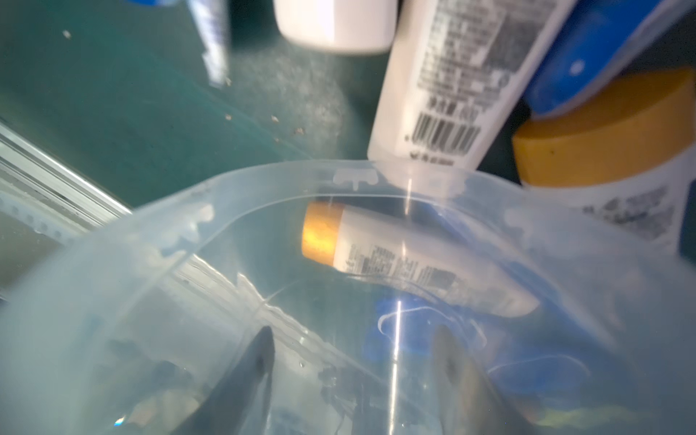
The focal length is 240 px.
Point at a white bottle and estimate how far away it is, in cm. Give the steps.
Pixel: (469, 49)
Opposite edges: (389, 59), (522, 92)
Size in the image = √((522 - 389)² + (92 - 59)²) = 137 px
Physical size ≈ 3.8 cm
Distance from the camera = focal length × physical size / size in the image = 240 × 3.8 / 137 = 6.7 cm
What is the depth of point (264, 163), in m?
0.129
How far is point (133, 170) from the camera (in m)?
0.155
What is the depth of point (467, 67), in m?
0.064
